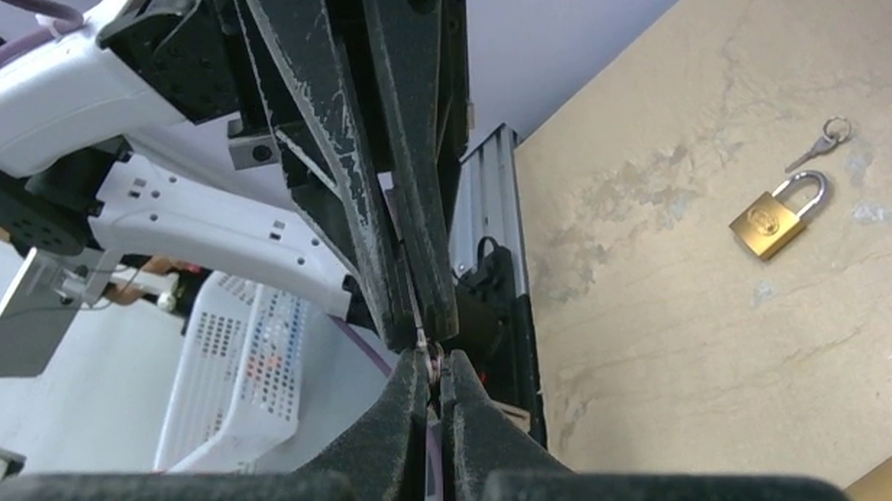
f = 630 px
Moving straight along its axis, the tool tip reaches the level of the loose key at pixel [818, 145] after 23.2 centimeters.
The arm's lateral step to align the jaws with the loose key at pixel [818, 145] is 23.4 centimeters to the right.
Right now, the small metal key at pixel [430, 358] is 1.3 centimeters from the gripper tips.
